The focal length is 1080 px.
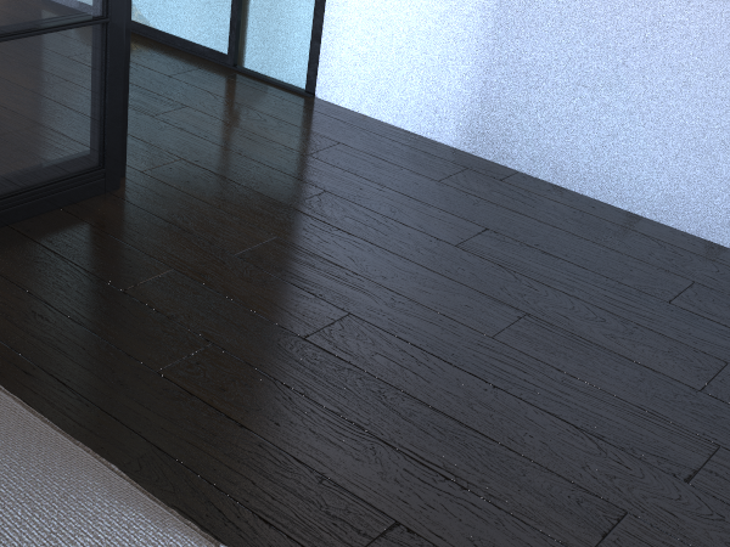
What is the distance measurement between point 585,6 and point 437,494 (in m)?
1.53

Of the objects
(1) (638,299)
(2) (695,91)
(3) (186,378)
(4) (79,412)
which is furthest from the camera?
(2) (695,91)

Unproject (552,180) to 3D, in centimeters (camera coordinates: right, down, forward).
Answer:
(51, -26, 303)

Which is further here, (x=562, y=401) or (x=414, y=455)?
(x=562, y=401)

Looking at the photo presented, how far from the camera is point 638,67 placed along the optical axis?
9.13 ft

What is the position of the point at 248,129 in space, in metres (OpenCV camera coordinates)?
(-0.34, -0.42, 3.11)

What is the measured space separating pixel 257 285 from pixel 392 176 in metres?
0.75

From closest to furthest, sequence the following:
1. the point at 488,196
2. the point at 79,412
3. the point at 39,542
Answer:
the point at 39,542, the point at 79,412, the point at 488,196

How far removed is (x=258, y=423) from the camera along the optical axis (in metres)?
1.87

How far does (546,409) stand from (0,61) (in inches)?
51.9

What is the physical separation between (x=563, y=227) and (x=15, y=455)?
6.15 feet

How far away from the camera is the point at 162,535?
1.09 m

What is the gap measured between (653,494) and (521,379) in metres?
0.35

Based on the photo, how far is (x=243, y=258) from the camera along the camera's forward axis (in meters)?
2.40

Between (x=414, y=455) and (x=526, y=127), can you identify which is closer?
(x=414, y=455)

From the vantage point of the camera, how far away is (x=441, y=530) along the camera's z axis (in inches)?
67.0

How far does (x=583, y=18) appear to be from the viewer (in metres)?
2.83

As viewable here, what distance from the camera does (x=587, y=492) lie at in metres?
1.84

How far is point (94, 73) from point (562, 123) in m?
1.27

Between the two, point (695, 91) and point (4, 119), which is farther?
point (695, 91)

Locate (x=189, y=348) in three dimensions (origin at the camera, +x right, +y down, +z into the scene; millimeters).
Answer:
(-336, 143, 2050)

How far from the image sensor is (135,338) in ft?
6.74

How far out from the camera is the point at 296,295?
2.28m
